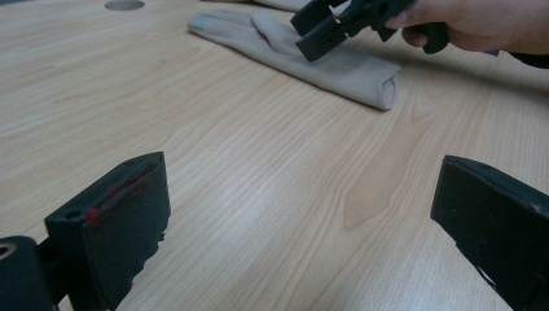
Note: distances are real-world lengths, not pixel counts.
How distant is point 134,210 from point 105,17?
0.366 m

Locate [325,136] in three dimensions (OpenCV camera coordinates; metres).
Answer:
(0.038, -0.014, 0.208)

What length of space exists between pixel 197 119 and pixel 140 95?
2.30 inches

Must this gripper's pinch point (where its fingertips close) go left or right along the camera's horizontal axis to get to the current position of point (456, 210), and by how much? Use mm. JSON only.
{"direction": "right", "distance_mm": 43}

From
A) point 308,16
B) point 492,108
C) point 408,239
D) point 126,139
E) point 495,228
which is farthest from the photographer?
point 308,16

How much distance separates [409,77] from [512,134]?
103 millimetres

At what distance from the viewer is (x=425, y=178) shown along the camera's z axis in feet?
0.610

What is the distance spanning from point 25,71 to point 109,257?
0.269m

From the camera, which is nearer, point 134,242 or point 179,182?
point 134,242

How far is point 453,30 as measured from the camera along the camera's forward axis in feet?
0.853

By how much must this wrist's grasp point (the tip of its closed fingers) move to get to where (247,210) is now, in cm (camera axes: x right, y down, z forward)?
(-2.4, 2.3, 4.4)

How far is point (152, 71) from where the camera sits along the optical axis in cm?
25.6

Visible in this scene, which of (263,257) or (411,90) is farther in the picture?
(411,90)

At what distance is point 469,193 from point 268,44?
253 millimetres

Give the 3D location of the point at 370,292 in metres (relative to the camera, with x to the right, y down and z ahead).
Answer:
(0.045, 0.063, 0.130)

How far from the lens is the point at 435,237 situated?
154mm

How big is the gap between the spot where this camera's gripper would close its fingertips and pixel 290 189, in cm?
5.8

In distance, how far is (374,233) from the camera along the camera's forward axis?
0.153m

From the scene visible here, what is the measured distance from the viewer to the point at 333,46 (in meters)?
0.249

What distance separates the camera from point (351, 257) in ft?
0.465

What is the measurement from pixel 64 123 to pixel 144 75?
0.079 metres

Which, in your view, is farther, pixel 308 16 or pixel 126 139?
pixel 308 16

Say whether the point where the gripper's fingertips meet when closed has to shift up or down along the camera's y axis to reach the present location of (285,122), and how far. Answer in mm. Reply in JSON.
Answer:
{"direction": "up", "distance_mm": 33}

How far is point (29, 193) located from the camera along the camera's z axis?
154mm

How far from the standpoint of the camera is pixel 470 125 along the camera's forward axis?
23.4 cm

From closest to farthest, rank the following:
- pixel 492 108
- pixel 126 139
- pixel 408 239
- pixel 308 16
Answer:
pixel 408 239, pixel 126 139, pixel 492 108, pixel 308 16

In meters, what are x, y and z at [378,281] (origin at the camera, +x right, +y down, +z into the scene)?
(0.050, 0.060, 0.134)
